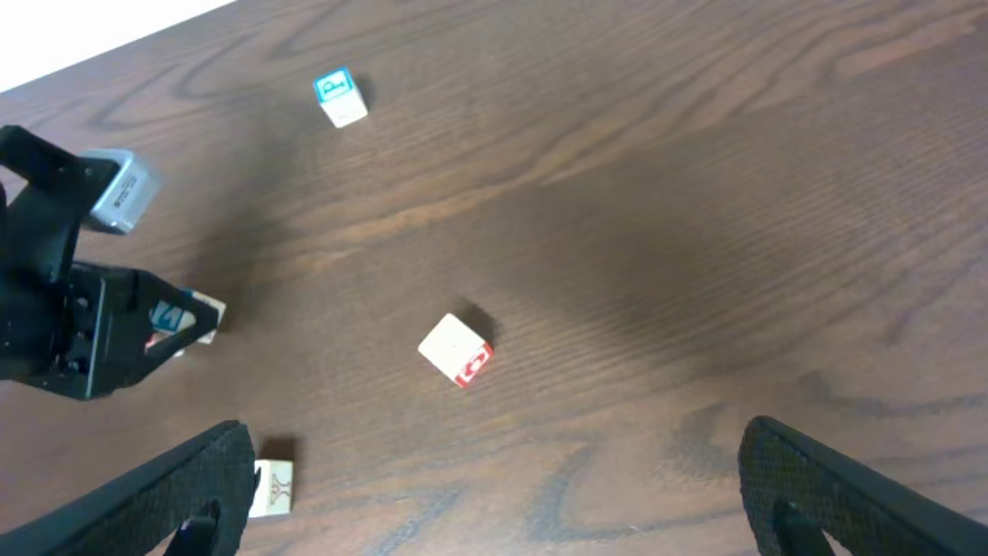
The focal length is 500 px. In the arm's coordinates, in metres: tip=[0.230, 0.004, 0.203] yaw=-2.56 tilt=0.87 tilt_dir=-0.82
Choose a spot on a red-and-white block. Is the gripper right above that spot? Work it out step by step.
Red-and-white block: pixel (454, 348)
Spot straight below the gripper: (565, 488)
Gap right in the image ~ -0.060 m
Gap up in the image ~ 0.076 m
Image right, in the arm's axes = (cos(yaw), sin(yaw)) = (cos(-2.56), sin(-2.56)) = (-0.836, -0.549)
Image up, in the arm's axes = (-sin(yaw), cos(yaw)) = (0.549, -0.836)
Move = gap right * image right + gap up * image up = -0.060 * (-0.836, -0.549) + 0.076 * (0.549, -0.836) = (0.092, -0.031) m
Target = tip + move = (0.230, 0.004) + (0.092, -0.031) = (0.322, -0.027) m
Distance to move = sqrt(0.092**2 + (-0.031)**2) = 0.097 m
Lined up (within 0.02 m)? 0.097 >= 0.02, so no
